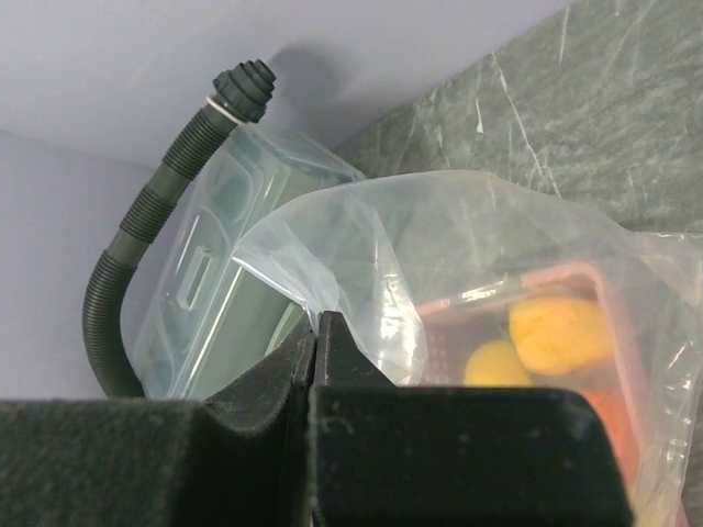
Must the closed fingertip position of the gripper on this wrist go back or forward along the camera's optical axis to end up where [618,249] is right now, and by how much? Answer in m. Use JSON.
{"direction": "forward", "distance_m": 0.272}

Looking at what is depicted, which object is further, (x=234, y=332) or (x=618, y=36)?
(x=234, y=332)

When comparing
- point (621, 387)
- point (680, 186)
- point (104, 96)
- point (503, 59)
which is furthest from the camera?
point (104, 96)

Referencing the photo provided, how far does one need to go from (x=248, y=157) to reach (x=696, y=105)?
440 mm

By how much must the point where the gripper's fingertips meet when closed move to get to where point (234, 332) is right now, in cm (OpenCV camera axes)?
(-13.3, 6.5, 42.6)

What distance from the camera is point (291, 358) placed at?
0.330 feet

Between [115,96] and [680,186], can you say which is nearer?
[680,186]

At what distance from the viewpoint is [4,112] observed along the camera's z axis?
65.2cm

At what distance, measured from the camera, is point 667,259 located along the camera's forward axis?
40.3 centimetres

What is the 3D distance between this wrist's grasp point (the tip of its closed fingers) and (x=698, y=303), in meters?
0.375

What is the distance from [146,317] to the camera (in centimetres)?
66.6

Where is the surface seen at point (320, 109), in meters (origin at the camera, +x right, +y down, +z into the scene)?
(-0.046, -0.224, 0.691)

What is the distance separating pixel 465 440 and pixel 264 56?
2.031 ft

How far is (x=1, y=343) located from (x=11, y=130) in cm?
31.4

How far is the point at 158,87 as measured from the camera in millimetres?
622

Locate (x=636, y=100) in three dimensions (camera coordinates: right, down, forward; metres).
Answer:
(0.272, -0.156, 0.455)

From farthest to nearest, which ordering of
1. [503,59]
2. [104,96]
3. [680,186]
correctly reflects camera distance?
[104,96] → [503,59] → [680,186]

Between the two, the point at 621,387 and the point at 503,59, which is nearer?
the point at 621,387

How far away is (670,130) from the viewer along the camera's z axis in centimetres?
43.1

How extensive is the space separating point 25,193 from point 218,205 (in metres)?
0.333

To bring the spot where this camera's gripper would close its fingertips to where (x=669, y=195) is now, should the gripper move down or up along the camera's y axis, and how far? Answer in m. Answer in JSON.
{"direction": "up", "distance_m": 0.078}

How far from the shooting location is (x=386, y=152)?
69.1 centimetres

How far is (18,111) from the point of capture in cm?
65.0

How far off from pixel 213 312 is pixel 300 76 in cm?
32.2

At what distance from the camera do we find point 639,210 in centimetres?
43.9

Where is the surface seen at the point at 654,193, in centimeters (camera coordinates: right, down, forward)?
(27.4, -6.3, 43.3)

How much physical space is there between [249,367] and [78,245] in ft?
1.118
